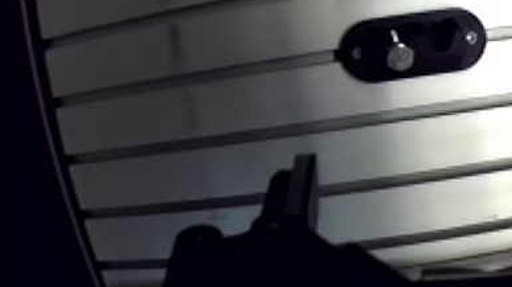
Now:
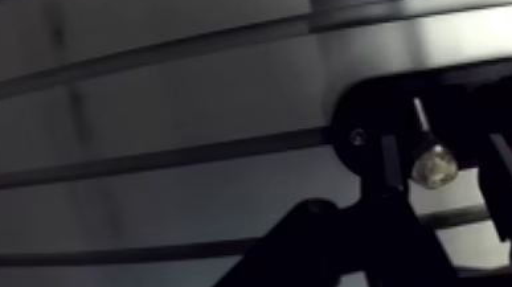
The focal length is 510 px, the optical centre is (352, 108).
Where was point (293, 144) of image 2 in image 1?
[317, 62]
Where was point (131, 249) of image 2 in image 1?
[200, 138]
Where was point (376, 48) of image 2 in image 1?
[370, 2]
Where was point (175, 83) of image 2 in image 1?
[244, 22]
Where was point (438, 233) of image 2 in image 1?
[409, 124]
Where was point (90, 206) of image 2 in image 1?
[174, 108]
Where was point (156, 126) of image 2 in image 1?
[229, 49]
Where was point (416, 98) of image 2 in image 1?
[392, 29]
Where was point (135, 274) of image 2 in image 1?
[201, 157]
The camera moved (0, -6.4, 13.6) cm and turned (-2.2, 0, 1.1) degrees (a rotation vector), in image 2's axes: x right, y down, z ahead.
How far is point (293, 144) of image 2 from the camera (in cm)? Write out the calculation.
Same point in image 1: (317, 62)
Lens distortion: small
With the camera's turn undone = (317, 62) rotated by (2.2, 0, -1.1) degrees = (316, 43)
Disparity in y = 43 − 144 = -101 px
Pixels from centre = 43 − 108 = -65 px
Depth = (focal length × move down − pixels from centre × move ahead) / disparity = (510 × (-6.4) − (-65) × 13.6) / (-101) = (-3264 − (-884)) / (-101) = -2380 / (-101) = 23.6 cm
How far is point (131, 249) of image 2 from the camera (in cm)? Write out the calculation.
Same point in image 1: (200, 138)
Lens distortion: too large to triangulate
Depth ≈ 24.4 cm
